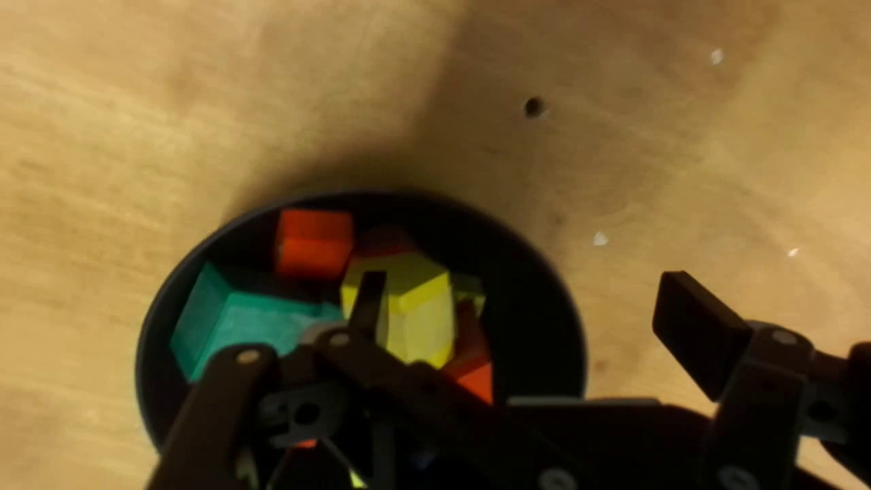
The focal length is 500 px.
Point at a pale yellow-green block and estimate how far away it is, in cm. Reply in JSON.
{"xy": [422, 329], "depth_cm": 18.7}
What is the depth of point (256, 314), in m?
0.18
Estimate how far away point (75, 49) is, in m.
0.20
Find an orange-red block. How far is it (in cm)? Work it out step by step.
Position in the image: (316, 232)
Opposite edges: (276, 242), (353, 247)
Span in the image = sqrt((353 - 276)^2 + (247 - 242)^2) = 77 px
Real span ≈ 3.0 cm
Depth = focal length * real span / span in the image = 500 * 3.0 / 77 = 19.5 cm
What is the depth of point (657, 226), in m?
0.25
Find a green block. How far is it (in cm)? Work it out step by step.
Position in the image: (249, 307)
Opposite edges: (175, 330), (319, 287)
Span in the image = sqrt((319 - 175)^2 + (330 - 287)^2) = 150 px
Real span ≈ 5.6 cm
Depth = focal length * real span / span in the image = 500 * 5.6 / 150 = 18.7 cm
